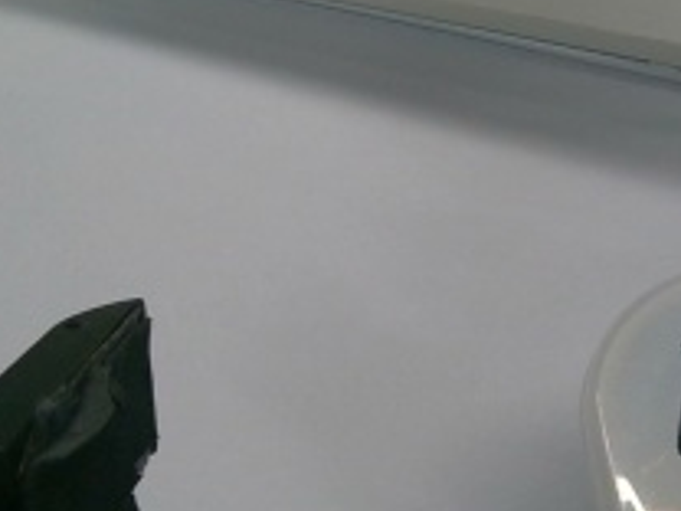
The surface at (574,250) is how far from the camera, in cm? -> That's 21.5 centimetres.
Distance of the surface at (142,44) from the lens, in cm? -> Roughly 33.4 centimetres.
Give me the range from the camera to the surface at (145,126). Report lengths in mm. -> 300 millimetres from the camera.
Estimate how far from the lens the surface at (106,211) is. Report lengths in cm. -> 27.7 centimetres, roughly.
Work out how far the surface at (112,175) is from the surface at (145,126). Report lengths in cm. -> About 2.7 centimetres, straight-line.
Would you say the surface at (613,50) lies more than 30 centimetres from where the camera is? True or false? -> false
